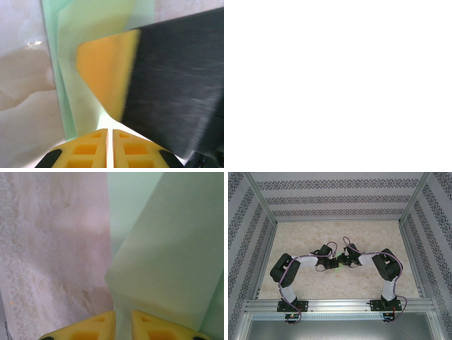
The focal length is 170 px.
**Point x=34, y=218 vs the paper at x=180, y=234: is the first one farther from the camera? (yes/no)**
Yes

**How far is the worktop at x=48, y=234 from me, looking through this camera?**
167 mm

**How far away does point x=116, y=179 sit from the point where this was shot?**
87 mm

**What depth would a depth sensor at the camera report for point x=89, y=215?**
111 mm

